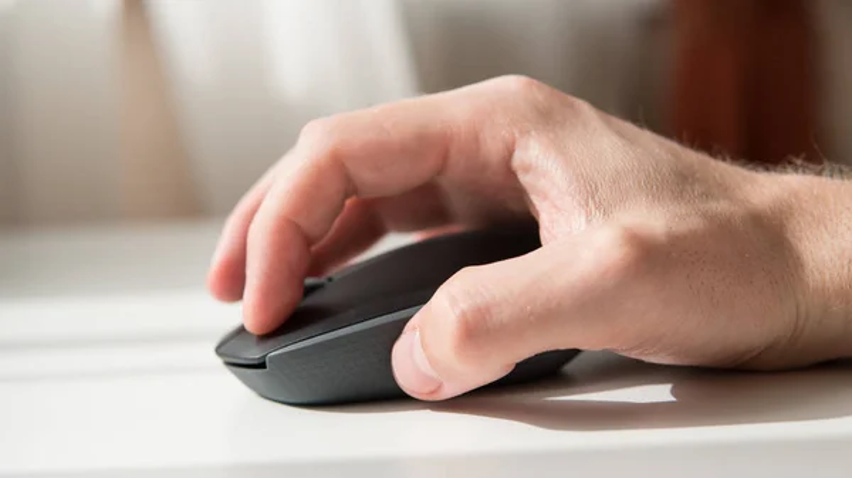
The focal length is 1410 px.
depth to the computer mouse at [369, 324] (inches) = 13.6
